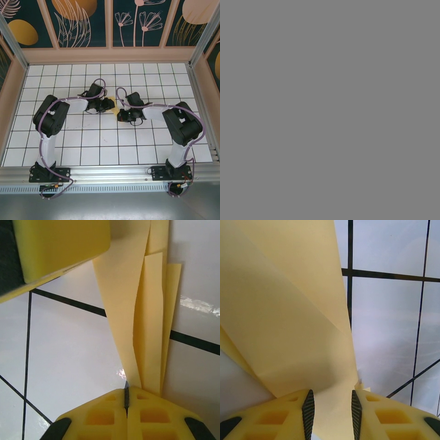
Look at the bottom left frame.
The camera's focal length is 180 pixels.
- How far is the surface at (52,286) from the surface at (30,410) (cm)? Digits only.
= 11.7
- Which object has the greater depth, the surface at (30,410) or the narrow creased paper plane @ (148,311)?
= surface at (30,410)
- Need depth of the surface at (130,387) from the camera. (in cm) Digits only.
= 8.9
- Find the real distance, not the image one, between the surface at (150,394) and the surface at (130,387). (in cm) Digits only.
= 1.3
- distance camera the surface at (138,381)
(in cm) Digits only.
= 9.1
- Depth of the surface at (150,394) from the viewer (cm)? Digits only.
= 7.9
